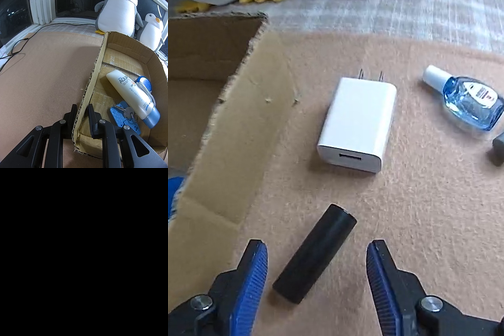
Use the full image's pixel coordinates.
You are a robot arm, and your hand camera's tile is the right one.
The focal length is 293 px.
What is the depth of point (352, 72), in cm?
19.4
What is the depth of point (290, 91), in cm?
17.9
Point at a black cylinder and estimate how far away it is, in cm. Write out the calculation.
Location: (315, 260)
Endpoints: (283, 298), (346, 210)
Apparent size = √((346 − 283)² + (298 − 210)²) = 108 px
Physical size ≈ 5.2 cm
Distance = focal length × physical size / apparent size = 293 × 5.2 / 108 = 14.1 cm
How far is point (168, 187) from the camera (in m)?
0.163
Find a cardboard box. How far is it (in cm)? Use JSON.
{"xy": [239, 147], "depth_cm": 13.5}
